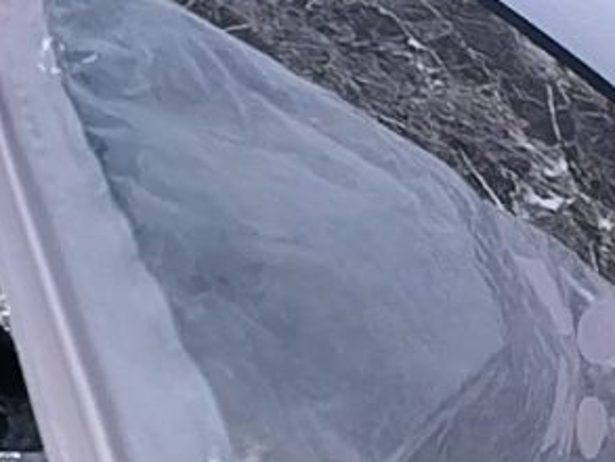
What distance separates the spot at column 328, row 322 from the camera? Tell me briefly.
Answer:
Approximately 324 mm.
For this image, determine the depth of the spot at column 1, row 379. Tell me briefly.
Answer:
140 mm.
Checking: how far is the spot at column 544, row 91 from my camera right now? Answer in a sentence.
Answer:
I'd estimate 442 mm.
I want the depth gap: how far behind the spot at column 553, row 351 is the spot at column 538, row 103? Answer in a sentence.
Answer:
I'd say 83 mm.
